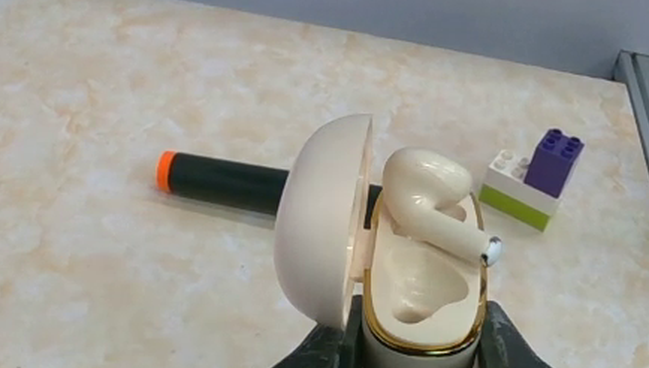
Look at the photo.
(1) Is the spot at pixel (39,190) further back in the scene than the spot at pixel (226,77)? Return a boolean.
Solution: false
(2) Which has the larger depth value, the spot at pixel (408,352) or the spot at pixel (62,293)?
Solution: the spot at pixel (62,293)
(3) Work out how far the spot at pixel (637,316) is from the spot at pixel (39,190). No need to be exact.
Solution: 48cm
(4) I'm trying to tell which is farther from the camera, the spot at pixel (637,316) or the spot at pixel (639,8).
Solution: the spot at pixel (639,8)
